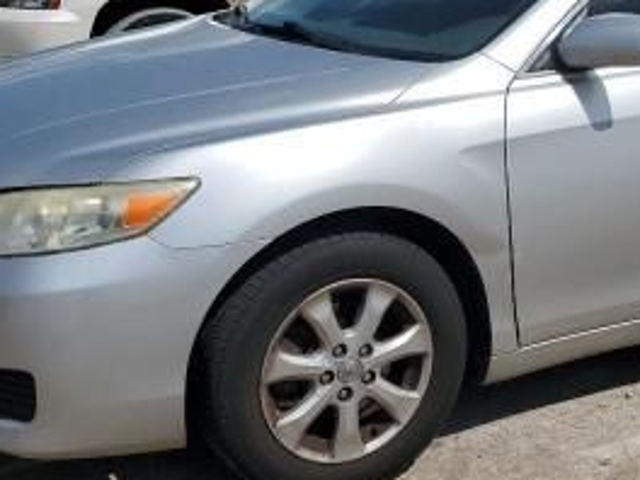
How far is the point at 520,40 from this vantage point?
12.8 ft

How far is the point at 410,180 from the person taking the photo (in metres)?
3.63

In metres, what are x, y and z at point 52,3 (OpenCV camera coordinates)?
(-1.51, -1.35, 8.33)

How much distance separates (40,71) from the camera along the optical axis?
14.0 feet

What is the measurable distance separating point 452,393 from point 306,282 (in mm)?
583

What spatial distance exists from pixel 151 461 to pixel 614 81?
1.69 metres

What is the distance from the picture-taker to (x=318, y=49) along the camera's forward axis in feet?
13.7

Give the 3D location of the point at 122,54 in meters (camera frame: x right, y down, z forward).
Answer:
(-0.59, -0.56, 4.36)

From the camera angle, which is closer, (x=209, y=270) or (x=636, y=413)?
(x=209, y=270)

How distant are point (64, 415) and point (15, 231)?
0.45 meters

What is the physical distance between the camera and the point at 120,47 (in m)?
4.49

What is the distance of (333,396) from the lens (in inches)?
144

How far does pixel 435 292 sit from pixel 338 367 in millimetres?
326

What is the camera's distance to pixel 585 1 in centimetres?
398

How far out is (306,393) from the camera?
143 inches

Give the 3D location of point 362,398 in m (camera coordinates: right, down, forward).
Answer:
(0.11, 0.41, 3.70)

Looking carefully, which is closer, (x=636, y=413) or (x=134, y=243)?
(x=134, y=243)

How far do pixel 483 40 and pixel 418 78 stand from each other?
0.89ft

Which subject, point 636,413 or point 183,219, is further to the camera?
point 636,413

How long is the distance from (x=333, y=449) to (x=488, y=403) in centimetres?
88

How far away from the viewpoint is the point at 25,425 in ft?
11.5
